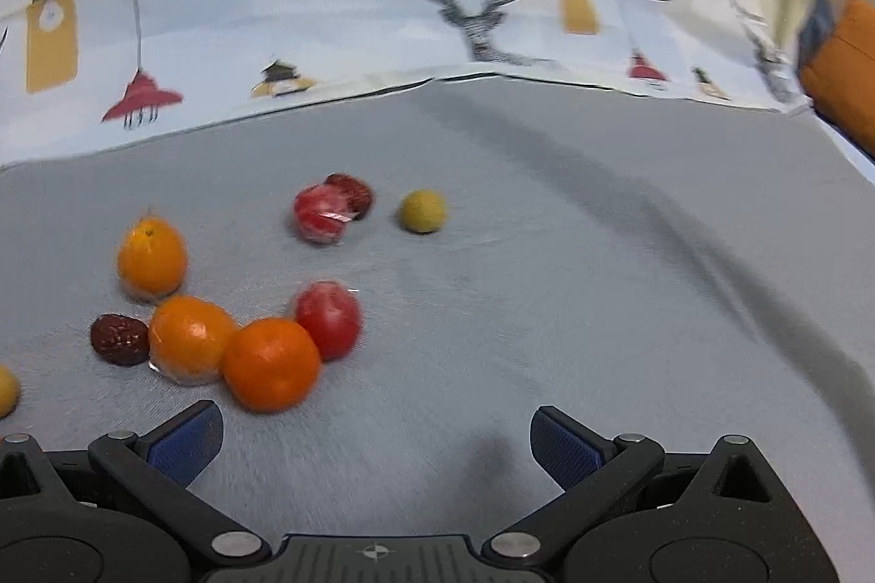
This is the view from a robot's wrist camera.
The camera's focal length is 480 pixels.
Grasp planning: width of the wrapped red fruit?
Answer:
32 millimeters.
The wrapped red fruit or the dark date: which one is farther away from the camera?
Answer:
The wrapped red fruit.
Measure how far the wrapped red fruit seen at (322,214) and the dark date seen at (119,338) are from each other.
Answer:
121 millimeters.
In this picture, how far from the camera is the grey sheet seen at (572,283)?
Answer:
236 millimeters.
